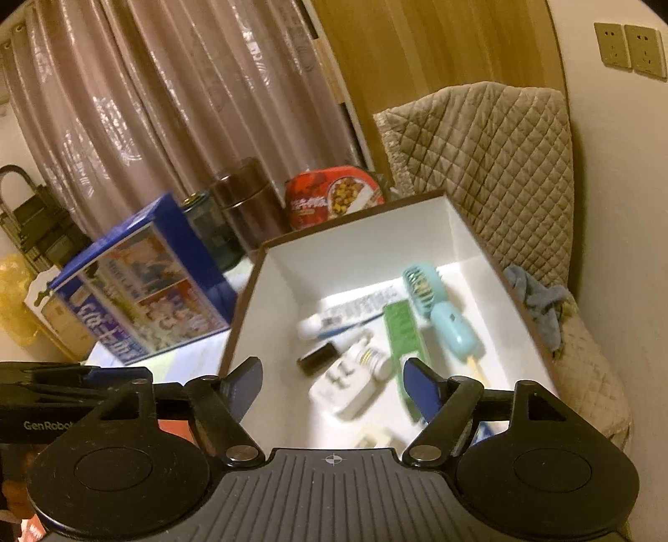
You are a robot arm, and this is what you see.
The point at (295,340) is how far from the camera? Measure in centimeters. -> 41.0 centimeters.
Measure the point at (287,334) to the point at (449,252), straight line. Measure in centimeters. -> 24.1 centimeters.
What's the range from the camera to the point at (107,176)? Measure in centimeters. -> 135.3 centimeters.
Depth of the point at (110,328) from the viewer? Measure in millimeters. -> 451 millimeters.
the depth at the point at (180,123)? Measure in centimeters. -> 122.0 centimeters.
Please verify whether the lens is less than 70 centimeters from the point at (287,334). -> Yes.
